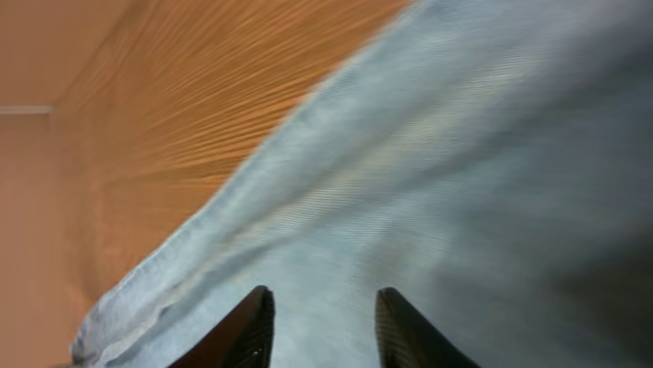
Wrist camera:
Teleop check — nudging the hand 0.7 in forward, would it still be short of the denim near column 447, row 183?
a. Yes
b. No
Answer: a.
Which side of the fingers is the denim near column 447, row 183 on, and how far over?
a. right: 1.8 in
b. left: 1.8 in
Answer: a.
